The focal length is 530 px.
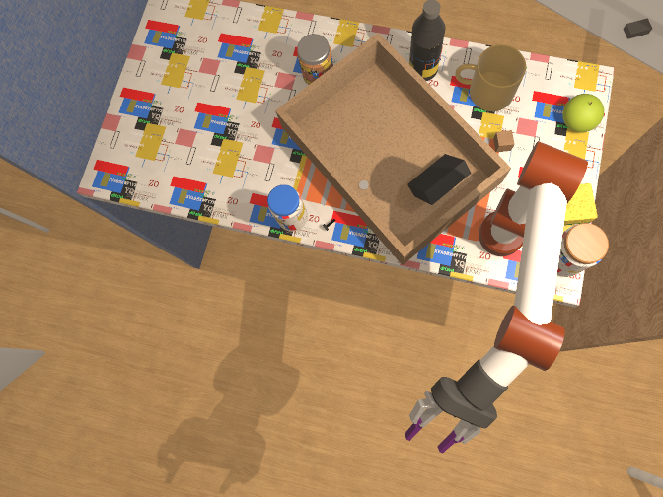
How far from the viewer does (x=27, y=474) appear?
68.76 inches

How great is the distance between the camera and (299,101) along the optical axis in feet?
3.40

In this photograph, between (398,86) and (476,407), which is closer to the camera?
(476,407)

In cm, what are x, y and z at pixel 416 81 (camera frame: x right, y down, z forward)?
(16.6, -32.4, 102.0)

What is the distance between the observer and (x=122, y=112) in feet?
3.76

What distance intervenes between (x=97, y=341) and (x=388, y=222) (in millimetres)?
1254

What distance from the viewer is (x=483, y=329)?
171.5 cm

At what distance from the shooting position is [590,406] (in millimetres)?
1630

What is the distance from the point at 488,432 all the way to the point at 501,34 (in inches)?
55.94

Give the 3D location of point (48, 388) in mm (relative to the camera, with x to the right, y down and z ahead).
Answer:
(-936, 463, 1805)

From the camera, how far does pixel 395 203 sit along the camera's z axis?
1.04 meters

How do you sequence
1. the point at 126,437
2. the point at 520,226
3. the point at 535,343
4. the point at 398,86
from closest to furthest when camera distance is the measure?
the point at 535,343, the point at 520,226, the point at 398,86, the point at 126,437

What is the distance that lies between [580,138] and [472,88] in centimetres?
23.9

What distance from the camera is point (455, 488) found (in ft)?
5.29

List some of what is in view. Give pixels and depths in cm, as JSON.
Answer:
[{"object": "bottle", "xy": [427, 40], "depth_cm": 96.9}, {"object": "jar", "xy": [581, 248], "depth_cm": 87.0}]

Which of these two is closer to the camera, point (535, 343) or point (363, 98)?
point (535, 343)

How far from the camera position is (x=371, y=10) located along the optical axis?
202.8 centimetres

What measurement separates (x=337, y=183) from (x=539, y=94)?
463 millimetres
